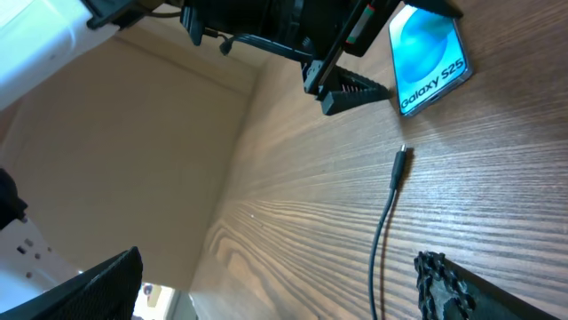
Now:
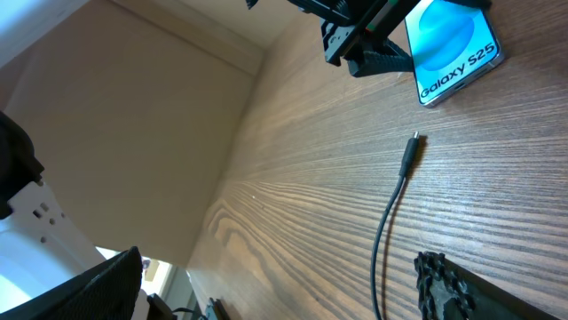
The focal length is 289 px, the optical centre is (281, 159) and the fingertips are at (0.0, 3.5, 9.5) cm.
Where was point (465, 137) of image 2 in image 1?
[449, 148]
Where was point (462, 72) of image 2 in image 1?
[436, 85]
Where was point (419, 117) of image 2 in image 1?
[405, 130]
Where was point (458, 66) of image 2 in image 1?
[433, 79]
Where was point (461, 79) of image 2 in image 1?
[435, 91]
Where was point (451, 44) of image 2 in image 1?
[427, 57]
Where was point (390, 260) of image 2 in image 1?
[387, 273]
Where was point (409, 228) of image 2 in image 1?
[403, 240]
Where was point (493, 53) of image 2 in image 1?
[462, 69]
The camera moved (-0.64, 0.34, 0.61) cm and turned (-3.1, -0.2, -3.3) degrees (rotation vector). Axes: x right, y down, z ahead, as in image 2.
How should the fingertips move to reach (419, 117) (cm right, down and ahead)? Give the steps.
In image 1: (405, 130)
Lens distortion: small
Corrected for the turn = (405, 130) rotated by (3.1, 0.2, 3.3) degrees = (409, 121)
Shift in x = 409 - 419 = -10 px
Pixels from centre = 409 - 281 = 128 px
Depth = (focal length · move right - pixels from centre · move ahead) / shift = (289 · (-0.64) - 128 · 0.61) / (-10) = (-184.96 - 78.08) / (-10) = -263.04 / (-10) = 26.3 cm
Right of the camera = (x - centre x) · depth / focal length = (419 - 281) · 26.3 / 289 = 12.6 cm
Down from the camera = (y - centre y) · depth / focal length = (117 - 159) · 26.3 / 289 = -3.8 cm
Offset = (right, down, depth) - fingertips = (12.6, -3.8, 26.3) - (0.0, 3.5, 9.5) = (12.6, -7.3, 16.8) cm
Would closing now pinch that exact spot? no
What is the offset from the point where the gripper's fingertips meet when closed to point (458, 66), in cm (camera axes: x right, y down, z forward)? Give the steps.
In image 1: (433, 79)
Lens distortion: small, but the point shifts too little to triangulate reliably
Depth ≈ 23.0 cm
Right of the camera ≈ 14.3 cm
Down from the camera ≈ -7.5 cm
Offset = (right, down, depth) - fingertips = (14.3, -7.5, 23.0) - (0.0, 3.5, 9.5) = (14.3, -11.0, 13.5) cm
Would closing now pinch that exact spot? no
